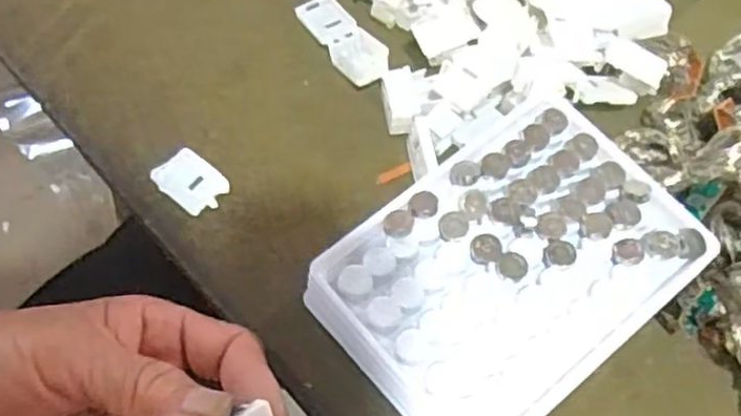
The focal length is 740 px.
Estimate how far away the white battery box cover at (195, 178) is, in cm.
31.2
